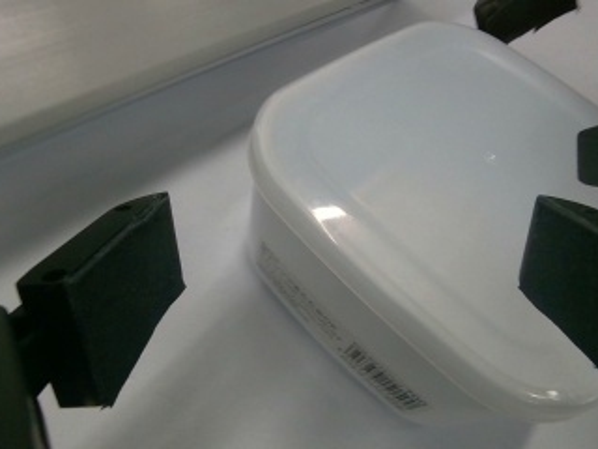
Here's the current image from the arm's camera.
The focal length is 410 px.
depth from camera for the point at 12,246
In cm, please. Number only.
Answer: 14.7
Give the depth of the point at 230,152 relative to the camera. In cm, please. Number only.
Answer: 18.6
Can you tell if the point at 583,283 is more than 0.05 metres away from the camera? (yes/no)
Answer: yes
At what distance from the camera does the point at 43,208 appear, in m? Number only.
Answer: 0.156
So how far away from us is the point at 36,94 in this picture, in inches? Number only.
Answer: 6.5
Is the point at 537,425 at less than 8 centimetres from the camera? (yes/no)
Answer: no
